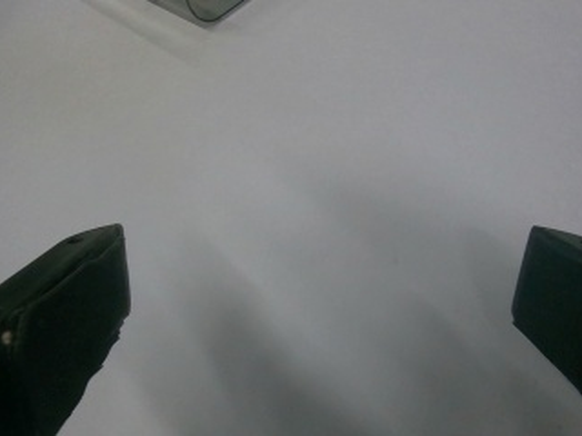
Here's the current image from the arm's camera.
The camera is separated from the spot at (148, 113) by 195 millimeters.
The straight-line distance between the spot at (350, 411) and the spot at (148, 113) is 161 millimeters.
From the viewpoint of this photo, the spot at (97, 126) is 197 millimeters away.
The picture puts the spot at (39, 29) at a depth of 257 millimeters.
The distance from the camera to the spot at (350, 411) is 114 millimeters.
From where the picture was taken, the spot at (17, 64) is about 240 millimeters away.
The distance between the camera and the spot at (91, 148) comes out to 189 millimeters.
